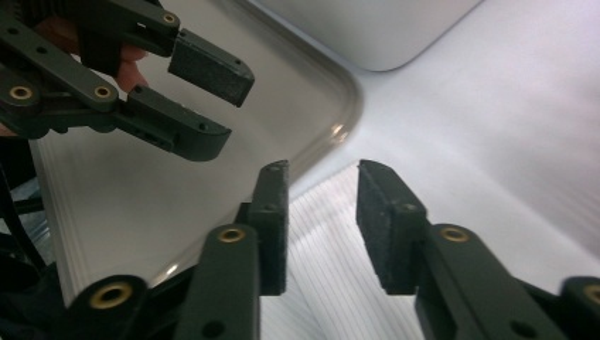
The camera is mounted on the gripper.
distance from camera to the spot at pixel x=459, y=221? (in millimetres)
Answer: Depth: 152mm.
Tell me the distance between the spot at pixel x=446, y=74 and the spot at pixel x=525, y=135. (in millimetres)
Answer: 58mm
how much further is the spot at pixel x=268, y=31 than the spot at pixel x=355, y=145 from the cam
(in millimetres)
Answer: That's about 67mm.
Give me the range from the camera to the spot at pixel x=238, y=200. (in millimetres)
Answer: Roughly 193mm from the viewpoint.
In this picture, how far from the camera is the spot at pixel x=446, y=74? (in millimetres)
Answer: Close to 190mm.
